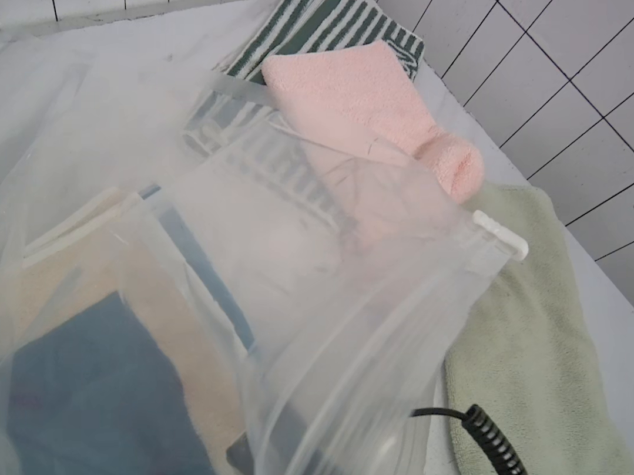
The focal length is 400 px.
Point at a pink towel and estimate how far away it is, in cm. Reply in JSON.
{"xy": [354, 80], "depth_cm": 44.2}
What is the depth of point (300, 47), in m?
0.461
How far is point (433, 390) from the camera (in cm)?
36.4
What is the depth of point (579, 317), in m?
0.422
